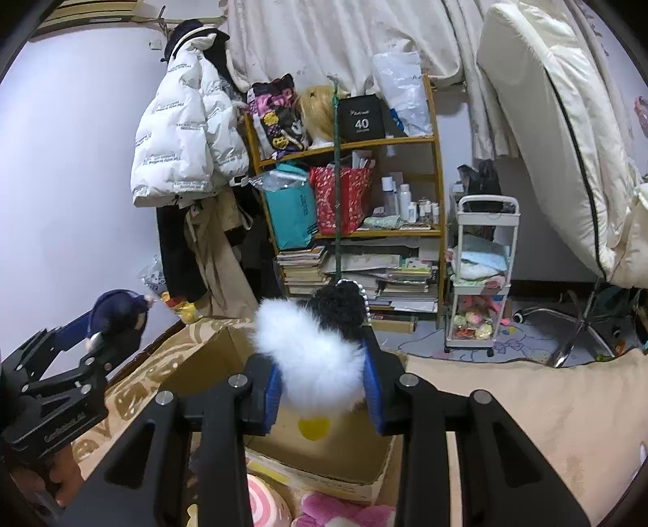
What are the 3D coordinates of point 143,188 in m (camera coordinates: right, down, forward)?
(-0.554, -0.249, 0.598)

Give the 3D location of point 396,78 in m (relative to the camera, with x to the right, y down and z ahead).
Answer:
(0.243, -0.627, 0.624)

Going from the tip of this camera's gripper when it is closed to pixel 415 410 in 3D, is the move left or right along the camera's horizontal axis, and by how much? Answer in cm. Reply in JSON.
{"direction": "right", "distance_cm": 2.5}

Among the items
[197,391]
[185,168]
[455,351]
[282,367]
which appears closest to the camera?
[282,367]

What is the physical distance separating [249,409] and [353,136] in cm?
86.3

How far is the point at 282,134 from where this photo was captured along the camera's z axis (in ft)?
2.759

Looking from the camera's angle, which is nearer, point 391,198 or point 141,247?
point 391,198

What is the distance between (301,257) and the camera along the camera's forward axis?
99.9cm

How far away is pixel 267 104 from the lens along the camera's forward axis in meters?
0.750

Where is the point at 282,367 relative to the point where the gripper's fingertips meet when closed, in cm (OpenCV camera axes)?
(-1.6, 0.0, -4.2)

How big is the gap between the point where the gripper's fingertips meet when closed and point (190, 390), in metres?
0.235

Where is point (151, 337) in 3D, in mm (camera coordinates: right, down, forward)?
(-906, 361, 1058)

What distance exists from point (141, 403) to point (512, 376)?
623mm

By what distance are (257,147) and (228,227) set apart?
0.362 meters

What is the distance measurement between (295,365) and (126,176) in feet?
4.274

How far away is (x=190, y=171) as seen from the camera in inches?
26.33

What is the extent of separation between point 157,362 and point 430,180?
1.113 meters

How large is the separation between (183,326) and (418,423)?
4.787 feet

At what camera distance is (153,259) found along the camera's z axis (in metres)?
1.040

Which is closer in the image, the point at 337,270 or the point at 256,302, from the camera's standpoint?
the point at 337,270

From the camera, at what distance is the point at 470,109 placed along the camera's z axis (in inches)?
29.37

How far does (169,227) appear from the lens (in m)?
0.889

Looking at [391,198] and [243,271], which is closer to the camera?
[391,198]

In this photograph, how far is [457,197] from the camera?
747 mm

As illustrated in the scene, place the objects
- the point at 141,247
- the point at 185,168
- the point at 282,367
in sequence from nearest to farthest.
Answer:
the point at 282,367 < the point at 185,168 < the point at 141,247

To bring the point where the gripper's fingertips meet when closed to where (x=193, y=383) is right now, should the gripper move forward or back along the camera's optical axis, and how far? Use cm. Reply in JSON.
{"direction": "forward", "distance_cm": 12.9}

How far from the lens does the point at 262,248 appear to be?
1162mm
